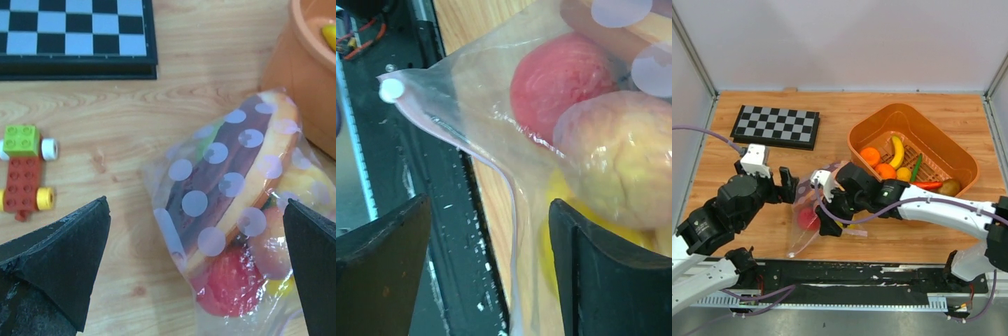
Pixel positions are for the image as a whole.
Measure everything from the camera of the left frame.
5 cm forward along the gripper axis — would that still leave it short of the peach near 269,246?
no
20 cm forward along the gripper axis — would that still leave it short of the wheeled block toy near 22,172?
no
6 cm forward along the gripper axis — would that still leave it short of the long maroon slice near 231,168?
yes
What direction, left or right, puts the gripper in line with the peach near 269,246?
right
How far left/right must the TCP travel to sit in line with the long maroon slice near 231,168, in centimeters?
right: 3.2 cm
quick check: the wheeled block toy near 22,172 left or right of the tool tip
left
